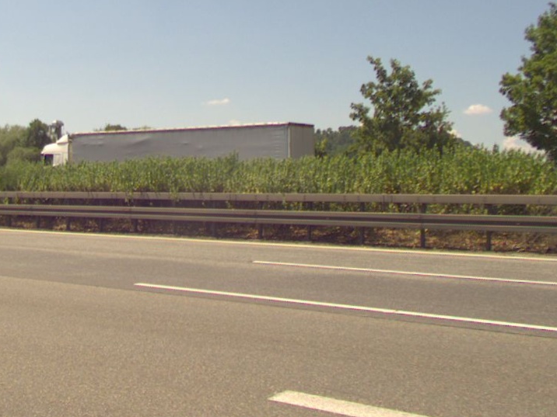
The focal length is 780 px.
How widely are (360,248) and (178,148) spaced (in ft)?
71.8

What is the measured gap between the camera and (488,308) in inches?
393

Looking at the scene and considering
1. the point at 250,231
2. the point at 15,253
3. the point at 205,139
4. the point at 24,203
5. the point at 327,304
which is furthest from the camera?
the point at 205,139

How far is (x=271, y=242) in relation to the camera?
65.3ft

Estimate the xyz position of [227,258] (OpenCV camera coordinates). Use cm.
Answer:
(-106, 100, 1593)

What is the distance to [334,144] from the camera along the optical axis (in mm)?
35921

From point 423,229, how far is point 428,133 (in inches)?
1003

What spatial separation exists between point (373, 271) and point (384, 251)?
432 centimetres

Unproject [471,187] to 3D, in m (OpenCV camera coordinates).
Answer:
(4.06, -0.47, 18.30)

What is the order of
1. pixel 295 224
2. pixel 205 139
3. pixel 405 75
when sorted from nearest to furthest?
pixel 295 224 → pixel 205 139 → pixel 405 75

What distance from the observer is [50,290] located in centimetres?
1082

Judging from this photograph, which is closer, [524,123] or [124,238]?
[124,238]

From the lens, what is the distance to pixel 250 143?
3715 centimetres

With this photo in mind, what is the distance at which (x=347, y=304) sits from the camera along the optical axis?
1004cm

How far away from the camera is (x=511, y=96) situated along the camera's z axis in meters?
39.0

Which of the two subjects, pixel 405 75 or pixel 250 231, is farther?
pixel 405 75

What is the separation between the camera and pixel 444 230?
1722 cm

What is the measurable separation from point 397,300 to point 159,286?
327 cm

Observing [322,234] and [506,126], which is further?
[506,126]

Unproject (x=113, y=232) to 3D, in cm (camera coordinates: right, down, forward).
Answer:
(-492, 73, 2291)

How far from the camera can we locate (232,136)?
37548 millimetres

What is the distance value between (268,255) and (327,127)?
1897 cm

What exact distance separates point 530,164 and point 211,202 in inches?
287
